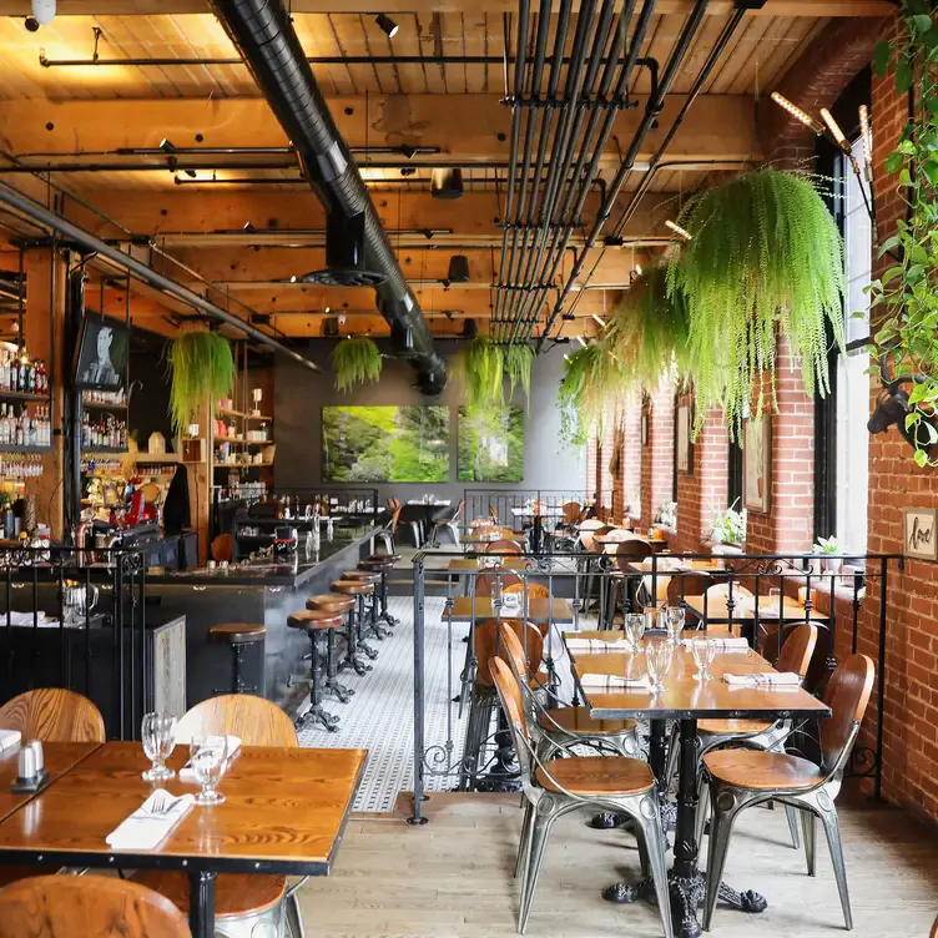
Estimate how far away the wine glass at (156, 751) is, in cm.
238.5
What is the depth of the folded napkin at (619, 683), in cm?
324.0
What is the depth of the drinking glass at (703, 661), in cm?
338.7
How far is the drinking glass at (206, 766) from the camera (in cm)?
227.1
